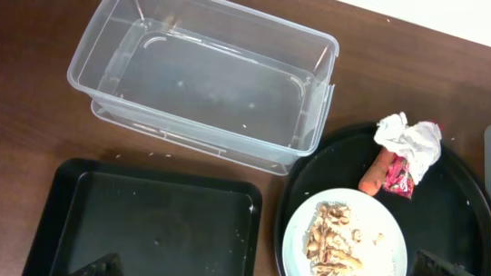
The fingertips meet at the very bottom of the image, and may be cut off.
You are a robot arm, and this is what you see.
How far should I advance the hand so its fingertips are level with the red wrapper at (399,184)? 338 millimetres
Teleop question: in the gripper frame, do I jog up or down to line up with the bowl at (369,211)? down
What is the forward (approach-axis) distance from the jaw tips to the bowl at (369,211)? 302 millimetres
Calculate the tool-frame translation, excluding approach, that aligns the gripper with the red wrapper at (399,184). right 207 millimetres, down 165 millimetres
